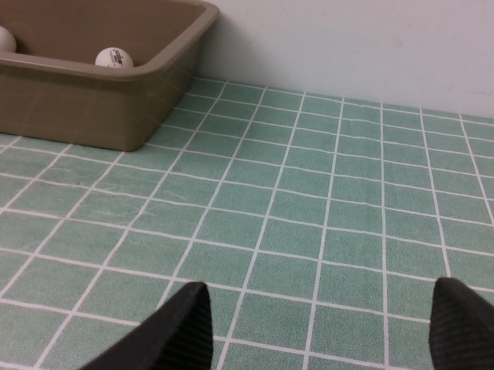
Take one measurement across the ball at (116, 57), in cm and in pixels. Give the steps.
Real span: about 3.6 cm
Endpoints: (96, 57), (130, 57)
Span in the image = 130 - 96 = 34 px
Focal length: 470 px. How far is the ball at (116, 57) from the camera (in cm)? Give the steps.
Distance = focal length * real span / span in the image = 470 * 3.6 / 34 = 49.8 cm
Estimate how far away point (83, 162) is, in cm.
40.4
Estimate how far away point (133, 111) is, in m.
0.395
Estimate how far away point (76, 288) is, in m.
0.295
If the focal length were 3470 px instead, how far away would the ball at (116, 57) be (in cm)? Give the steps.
Distance = focal length * real span / span in the image = 3470 * 3.6 / 34 = 367.4 cm
